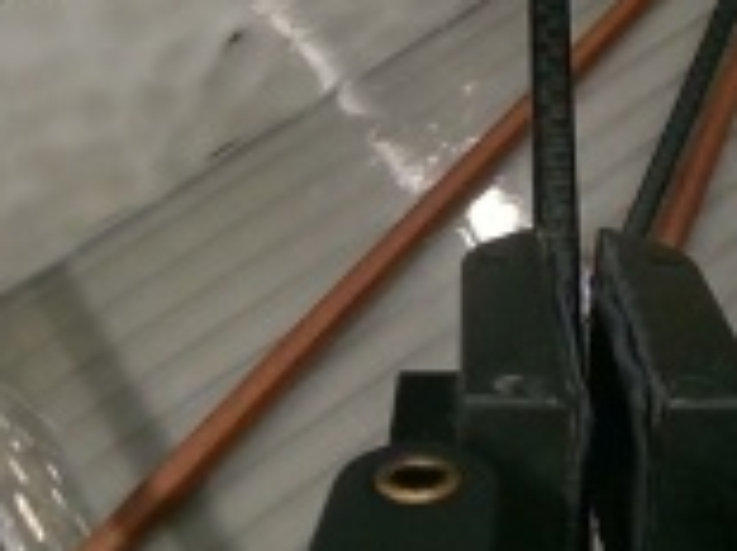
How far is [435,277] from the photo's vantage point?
0.752 feet

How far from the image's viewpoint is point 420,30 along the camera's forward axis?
0.25m

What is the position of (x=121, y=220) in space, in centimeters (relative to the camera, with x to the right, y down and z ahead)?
(-5.7, -1.3, 24.7)

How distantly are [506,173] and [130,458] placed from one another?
10.3 cm

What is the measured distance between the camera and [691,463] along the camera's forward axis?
0.237ft

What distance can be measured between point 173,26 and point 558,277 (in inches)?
5.63

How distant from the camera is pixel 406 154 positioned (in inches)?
9.60

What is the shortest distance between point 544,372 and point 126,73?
0.16 meters

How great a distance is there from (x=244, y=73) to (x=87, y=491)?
96 millimetres

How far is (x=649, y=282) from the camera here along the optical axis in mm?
89

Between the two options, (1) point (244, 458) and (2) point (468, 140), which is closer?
(1) point (244, 458)

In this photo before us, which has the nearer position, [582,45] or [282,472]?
[282,472]

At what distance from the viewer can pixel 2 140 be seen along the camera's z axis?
21.0cm

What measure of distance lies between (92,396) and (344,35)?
0.10 meters

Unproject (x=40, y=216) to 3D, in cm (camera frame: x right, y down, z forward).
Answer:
(-7.1, -1.3, 23.2)

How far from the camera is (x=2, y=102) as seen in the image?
0.20 metres

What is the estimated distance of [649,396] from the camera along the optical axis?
75mm

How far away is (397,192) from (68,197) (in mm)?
72

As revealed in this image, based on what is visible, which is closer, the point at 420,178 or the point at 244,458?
the point at 244,458

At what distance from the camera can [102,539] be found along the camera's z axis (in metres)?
0.21

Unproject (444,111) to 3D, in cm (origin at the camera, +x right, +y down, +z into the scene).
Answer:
(1.9, -4.0, 24.7)
